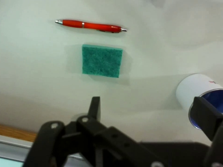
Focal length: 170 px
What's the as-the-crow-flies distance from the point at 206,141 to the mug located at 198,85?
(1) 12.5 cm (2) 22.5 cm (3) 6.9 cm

2

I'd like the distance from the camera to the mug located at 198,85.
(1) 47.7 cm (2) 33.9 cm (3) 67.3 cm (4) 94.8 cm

2

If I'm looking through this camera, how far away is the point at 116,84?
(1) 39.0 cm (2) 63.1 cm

1

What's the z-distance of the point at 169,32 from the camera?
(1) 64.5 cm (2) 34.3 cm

2

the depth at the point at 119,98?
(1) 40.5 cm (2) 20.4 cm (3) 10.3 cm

1

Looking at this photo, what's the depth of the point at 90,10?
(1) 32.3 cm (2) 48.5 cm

1

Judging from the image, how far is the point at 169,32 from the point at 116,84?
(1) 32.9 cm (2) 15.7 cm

2

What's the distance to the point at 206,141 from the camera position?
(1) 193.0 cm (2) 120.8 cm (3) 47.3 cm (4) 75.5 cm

3

